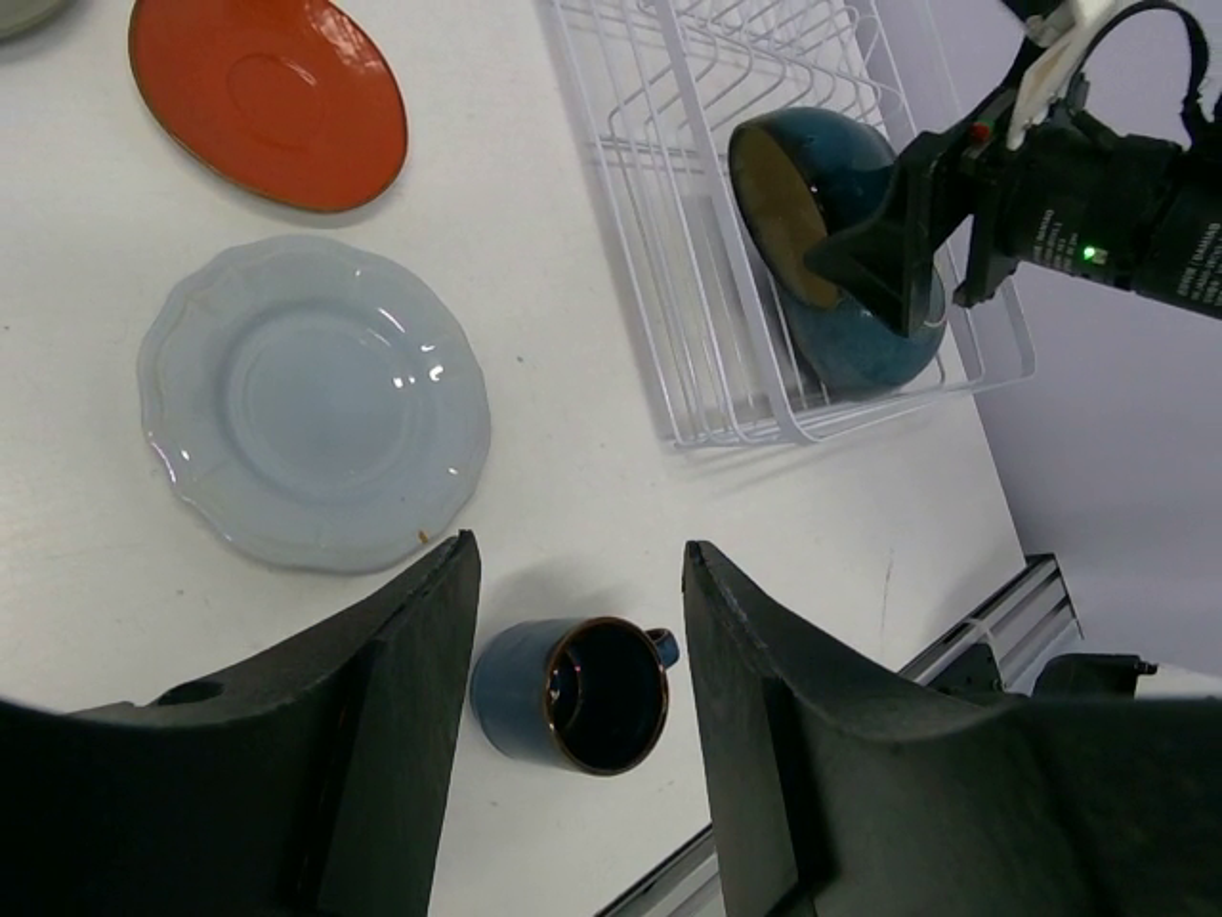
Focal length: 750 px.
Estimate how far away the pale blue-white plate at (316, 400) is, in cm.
34.5
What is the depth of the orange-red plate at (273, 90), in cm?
34.3
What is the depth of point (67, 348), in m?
0.284
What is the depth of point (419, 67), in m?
0.407
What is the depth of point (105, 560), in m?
0.278
